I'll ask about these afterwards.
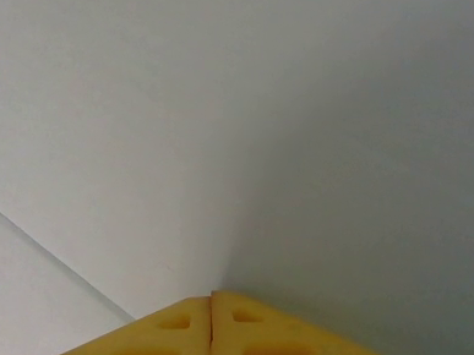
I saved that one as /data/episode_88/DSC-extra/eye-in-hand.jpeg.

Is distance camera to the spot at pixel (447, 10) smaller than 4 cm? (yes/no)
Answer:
no
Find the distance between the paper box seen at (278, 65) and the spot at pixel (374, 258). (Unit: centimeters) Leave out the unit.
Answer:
3.9
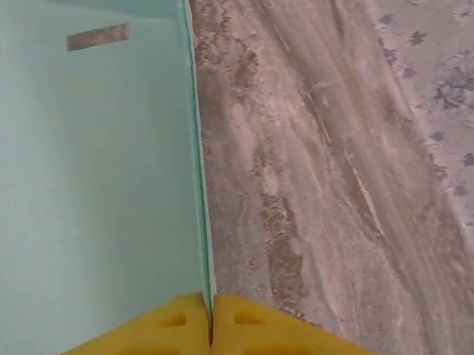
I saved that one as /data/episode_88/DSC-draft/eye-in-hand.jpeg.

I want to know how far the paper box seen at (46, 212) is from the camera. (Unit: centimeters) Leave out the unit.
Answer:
13.9
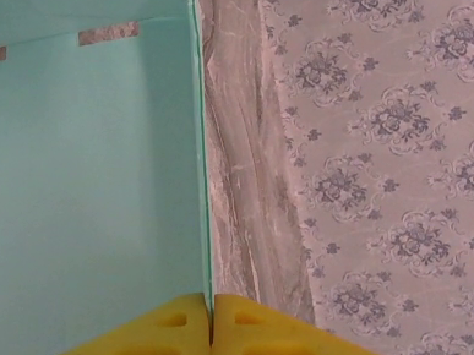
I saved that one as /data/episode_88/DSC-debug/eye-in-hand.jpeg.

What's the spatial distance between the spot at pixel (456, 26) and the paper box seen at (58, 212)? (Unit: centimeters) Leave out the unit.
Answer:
39.0
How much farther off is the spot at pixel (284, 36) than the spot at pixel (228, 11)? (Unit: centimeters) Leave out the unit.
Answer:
10.1
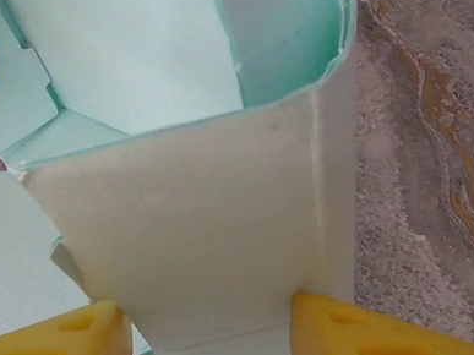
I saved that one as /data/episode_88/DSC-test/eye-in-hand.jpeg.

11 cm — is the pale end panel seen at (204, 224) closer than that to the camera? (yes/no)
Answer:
yes
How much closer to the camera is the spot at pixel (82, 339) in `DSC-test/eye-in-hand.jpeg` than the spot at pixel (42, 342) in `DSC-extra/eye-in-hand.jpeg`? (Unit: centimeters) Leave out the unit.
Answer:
4.9
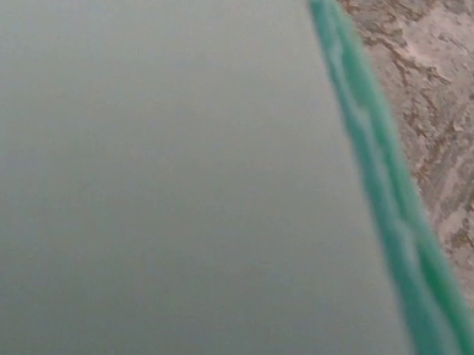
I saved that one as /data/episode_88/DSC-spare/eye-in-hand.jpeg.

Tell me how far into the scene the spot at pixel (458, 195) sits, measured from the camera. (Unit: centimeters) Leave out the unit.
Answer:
20.0
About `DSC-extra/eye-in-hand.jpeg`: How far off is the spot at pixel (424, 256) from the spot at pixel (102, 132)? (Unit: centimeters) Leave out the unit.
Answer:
7.0
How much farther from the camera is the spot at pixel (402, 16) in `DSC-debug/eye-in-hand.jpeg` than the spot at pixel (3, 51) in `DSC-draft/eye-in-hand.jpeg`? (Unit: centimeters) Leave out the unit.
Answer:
28.0
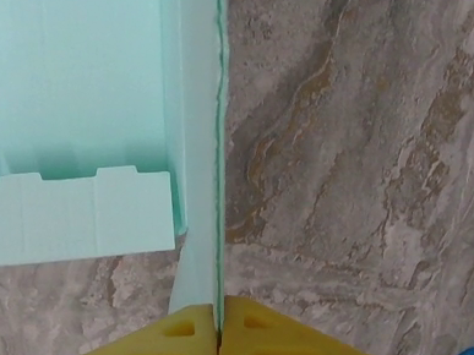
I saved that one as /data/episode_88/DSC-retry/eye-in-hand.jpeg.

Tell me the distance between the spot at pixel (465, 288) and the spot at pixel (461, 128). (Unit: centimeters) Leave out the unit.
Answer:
13.1
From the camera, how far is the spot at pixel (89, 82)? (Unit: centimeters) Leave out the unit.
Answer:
23.4
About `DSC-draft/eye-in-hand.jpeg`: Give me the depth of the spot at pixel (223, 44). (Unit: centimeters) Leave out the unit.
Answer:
27.6
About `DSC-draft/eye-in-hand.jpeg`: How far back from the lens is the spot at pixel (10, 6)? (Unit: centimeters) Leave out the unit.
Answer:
14.9
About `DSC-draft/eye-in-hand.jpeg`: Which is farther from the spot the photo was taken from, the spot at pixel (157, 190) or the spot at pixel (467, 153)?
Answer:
spot at pixel (467, 153)
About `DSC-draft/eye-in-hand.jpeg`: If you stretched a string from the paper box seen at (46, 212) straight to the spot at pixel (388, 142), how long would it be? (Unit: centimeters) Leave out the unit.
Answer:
29.2
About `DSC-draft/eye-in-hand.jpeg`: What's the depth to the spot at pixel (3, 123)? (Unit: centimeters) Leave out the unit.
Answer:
14.5
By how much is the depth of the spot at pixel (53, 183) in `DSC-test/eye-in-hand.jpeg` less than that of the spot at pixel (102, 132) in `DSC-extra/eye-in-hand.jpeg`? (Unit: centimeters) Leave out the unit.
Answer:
3.4
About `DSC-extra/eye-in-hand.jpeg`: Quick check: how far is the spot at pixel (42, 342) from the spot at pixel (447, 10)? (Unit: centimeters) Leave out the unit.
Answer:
11.8
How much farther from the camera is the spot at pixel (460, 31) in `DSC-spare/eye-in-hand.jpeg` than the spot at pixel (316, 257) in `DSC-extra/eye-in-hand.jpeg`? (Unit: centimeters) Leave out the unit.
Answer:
11.1
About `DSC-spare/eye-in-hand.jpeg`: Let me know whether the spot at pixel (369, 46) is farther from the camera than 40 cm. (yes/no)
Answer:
no
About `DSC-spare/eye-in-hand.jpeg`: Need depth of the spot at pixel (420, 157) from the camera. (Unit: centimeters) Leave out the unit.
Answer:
19.2
